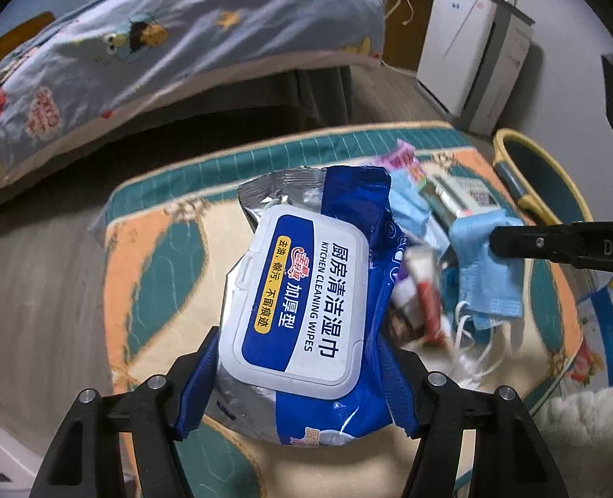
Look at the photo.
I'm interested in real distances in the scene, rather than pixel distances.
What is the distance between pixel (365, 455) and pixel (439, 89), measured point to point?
It's about 45.7 in.
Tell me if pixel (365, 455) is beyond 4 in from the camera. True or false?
true
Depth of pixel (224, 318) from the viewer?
The depth is 4.0 in.
